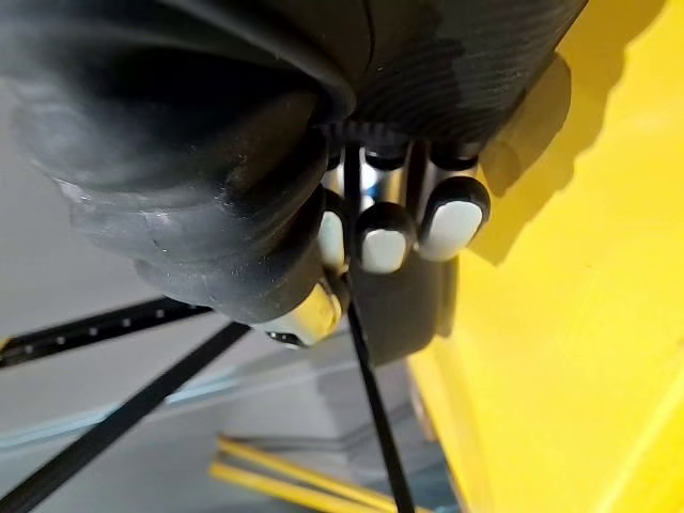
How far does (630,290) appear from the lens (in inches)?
4.51

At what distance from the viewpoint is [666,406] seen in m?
0.112

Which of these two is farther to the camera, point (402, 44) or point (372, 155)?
point (372, 155)

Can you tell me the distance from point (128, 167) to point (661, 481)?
206 mm

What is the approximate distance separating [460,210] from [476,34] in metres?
0.050

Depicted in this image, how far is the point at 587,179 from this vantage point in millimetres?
119

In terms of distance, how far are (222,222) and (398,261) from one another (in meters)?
0.073

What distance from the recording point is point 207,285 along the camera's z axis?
0.073 meters

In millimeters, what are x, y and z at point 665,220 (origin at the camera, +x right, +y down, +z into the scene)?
(101, -15, 98)

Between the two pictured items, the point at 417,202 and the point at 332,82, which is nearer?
the point at 332,82

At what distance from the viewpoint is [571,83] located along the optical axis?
11.4cm

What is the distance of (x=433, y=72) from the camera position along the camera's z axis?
0.073 m

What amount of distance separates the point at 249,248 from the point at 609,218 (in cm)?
12.6

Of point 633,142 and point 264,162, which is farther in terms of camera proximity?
point 633,142

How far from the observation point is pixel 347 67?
0.197ft

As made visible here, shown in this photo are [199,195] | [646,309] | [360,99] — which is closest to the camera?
[199,195]

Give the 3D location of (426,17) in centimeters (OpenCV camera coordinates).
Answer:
(1.7, -4.8, 6.1)

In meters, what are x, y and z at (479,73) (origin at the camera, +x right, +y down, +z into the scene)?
(0.033, -0.045, 0.074)

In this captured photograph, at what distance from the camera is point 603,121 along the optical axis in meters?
0.108

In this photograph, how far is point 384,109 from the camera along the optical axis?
0.275 ft

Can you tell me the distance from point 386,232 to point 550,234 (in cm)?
8.3

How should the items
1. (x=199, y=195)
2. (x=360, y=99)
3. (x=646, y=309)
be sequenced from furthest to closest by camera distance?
1. (x=646, y=309)
2. (x=360, y=99)
3. (x=199, y=195)

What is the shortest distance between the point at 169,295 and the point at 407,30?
7.8 centimetres
